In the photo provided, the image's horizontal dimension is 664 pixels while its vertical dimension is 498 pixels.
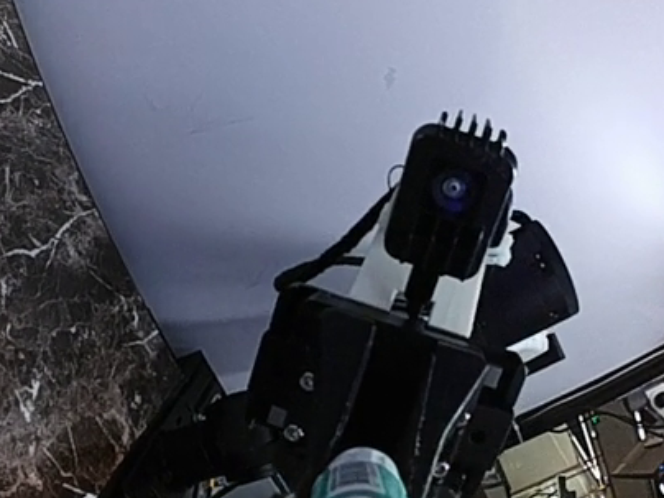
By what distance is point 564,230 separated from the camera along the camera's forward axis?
0.693 meters

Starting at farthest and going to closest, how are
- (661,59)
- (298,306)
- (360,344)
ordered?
(661,59), (298,306), (360,344)

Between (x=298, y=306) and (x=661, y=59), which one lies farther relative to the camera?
(x=661, y=59)

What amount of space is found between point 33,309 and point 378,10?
0.516 m

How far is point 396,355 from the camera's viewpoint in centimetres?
19.5

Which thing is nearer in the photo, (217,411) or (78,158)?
(217,411)

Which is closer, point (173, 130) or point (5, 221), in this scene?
point (5, 221)

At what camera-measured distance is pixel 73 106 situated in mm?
699

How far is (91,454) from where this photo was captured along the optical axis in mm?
459

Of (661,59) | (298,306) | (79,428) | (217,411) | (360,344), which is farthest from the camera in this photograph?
(661,59)

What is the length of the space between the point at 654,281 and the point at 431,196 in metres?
0.667

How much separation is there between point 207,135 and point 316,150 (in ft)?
0.462

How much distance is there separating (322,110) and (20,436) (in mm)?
497

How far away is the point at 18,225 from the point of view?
0.492m

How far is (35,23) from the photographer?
0.678m

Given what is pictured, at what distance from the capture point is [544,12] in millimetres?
633

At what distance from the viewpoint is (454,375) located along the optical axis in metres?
0.177

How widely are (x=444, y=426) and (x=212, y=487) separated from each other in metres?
0.522

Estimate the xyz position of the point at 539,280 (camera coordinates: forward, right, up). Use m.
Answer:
(0.262, 0.101, -0.016)

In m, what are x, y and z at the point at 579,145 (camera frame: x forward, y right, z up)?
(0.667, 0.317, 0.130)

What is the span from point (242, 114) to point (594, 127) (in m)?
0.452

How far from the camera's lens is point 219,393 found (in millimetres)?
764

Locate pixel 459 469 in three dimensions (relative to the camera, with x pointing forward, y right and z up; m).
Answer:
(0.212, 0.051, -0.089)
